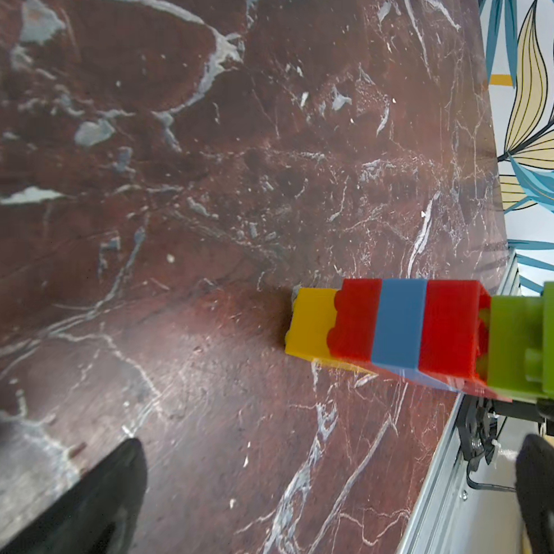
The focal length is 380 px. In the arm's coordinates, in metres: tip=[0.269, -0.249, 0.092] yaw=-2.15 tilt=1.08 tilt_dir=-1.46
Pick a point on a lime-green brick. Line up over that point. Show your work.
Lime-green brick: pixel (540, 349)
Spot straight below the gripper: (158, 401)
Error right in the image ≈ 0.058 m
Error up in the image ≈ 0.020 m
Image right, in the arm's axes = (cos(yaw), sin(yaw)) = (cos(-2.15), sin(-2.15)) = (-0.547, -0.837)
Image up, in the arm's axes = (-sin(yaw), cos(yaw)) = (0.837, -0.547)
Move = error right * image right + error up * image up = 0.058 * (-0.547, -0.837) + 0.020 * (0.837, -0.547) = (-0.015, -0.059) m
New position = tip + move = (0.269, -0.249) + (-0.015, -0.059) = (0.254, -0.308) m
Distance to move = sqrt((-0.015)^2 + (-0.059)^2) = 0.061 m
Lined up before moving (within 0.02 m)? 0.061 >= 0.02, so no
